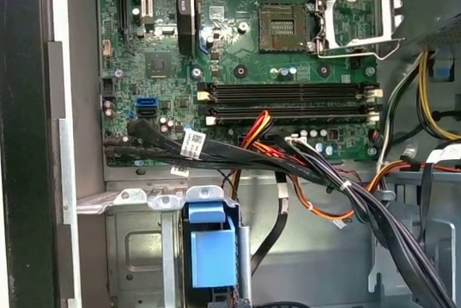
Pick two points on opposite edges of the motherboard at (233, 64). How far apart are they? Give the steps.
Real span: about 24.3 cm
Edge pixels: (101, 67), (375, 61)
Span in pixels = sqrt((375 - 101)^2 + (67 - 61)^2) = 274 px
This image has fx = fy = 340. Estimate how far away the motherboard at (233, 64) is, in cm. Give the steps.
Depth = focal length * real span / span in pixels = 340 * 24.3 / 274 = 30.2 cm
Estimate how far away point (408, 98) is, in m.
0.315
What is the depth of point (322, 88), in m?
0.298
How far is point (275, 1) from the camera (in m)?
0.298
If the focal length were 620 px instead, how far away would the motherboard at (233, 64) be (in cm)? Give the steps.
Depth = focal length * real span / span in pixels = 620 * 24.3 / 274 = 55.0 cm
